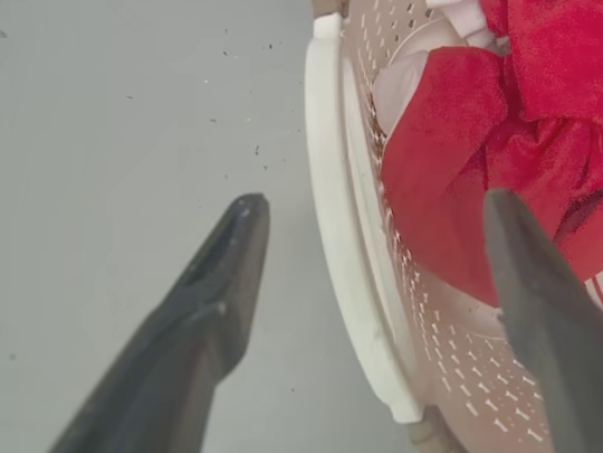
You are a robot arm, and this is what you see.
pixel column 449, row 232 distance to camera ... 0.263 metres
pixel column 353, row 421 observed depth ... 0.326 metres
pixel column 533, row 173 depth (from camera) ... 0.248 metres
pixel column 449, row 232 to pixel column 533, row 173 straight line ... 0.049 metres
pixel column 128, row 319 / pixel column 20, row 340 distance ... 0.067 metres
